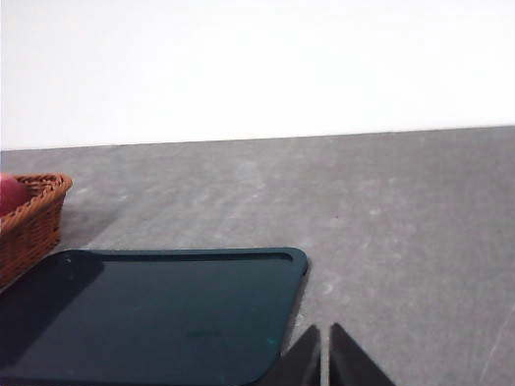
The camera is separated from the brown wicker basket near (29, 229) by 42.7 cm.
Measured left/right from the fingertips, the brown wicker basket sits 28.1 cm to the left.
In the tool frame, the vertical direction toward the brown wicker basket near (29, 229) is down.
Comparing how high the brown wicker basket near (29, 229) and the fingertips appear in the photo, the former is higher.
